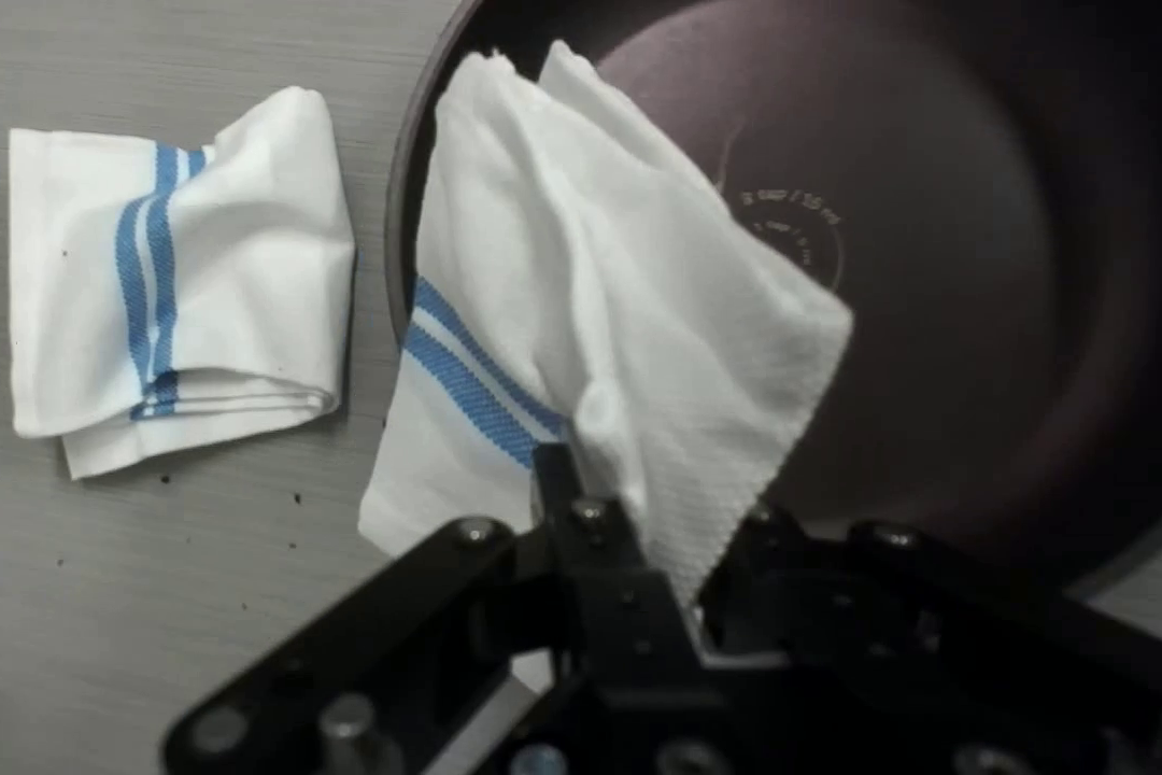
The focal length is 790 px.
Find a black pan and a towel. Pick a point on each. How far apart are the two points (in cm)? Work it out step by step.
Black pan: at (919, 136), depth ≈ 33.2 cm
Towel: at (182, 245), depth ≈ 35.4 cm
Difference in the image plane ≈ 32.1 cm
Depth difference = 35.4 - 33.2 = 2.2 cm
Straight-line distance = √(difference in the image plane² + depth difference²) = √(32.1² + 2.2²) = 32.2 cm
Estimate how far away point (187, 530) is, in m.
0.393
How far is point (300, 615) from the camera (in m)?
0.381
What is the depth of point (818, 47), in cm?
33.8
